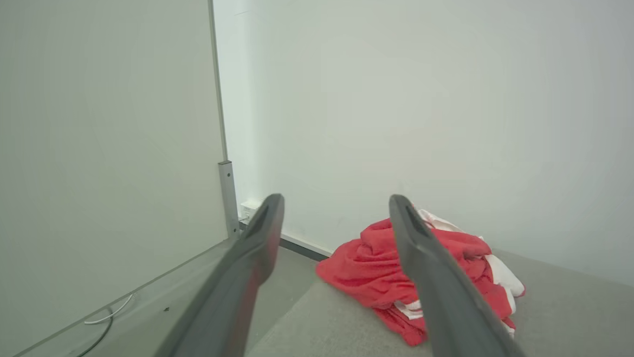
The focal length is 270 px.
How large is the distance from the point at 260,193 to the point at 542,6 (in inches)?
36.95

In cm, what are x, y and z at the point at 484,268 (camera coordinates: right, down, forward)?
(23.4, 12.5, 34.7)

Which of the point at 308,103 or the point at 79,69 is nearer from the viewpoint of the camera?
the point at 79,69

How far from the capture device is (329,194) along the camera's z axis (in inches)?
33.88

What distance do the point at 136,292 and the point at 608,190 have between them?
3.938 feet

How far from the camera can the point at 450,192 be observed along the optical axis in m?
0.66

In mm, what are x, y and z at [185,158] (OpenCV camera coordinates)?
(-389, -59, 798)

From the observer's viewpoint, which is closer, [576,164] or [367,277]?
[367,277]

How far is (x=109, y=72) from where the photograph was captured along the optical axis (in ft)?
2.01

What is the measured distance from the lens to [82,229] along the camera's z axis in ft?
2.00

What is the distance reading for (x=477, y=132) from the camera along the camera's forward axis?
0.60m

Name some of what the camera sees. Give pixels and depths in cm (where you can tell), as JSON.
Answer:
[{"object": "pale cable", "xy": [108, 317]}, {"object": "off-white panel", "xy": [89, 123], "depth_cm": 59.5}]

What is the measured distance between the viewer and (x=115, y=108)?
0.63 metres

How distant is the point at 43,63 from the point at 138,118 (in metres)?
0.20

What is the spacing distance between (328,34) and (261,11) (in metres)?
0.26

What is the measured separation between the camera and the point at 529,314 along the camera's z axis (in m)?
0.31

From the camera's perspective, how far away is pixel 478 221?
2.084ft
